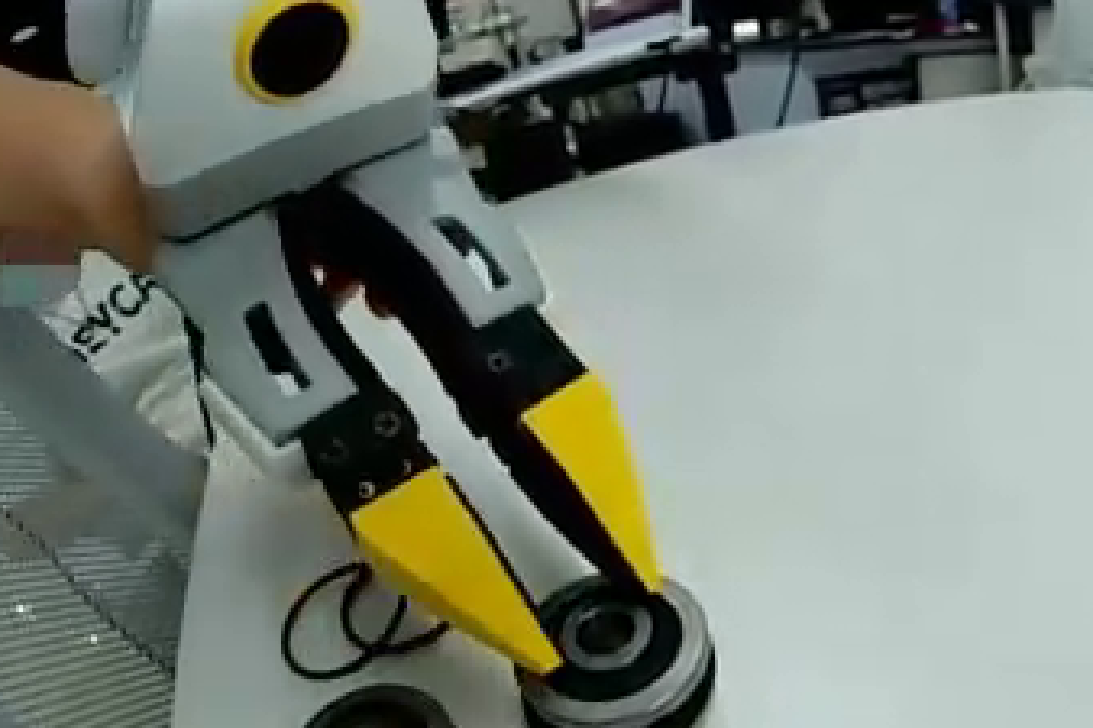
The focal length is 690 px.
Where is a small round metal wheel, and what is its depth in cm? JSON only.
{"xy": [635, 674], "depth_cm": 12.7}
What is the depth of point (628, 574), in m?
0.14
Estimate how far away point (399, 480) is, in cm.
12.5
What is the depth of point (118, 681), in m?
0.17
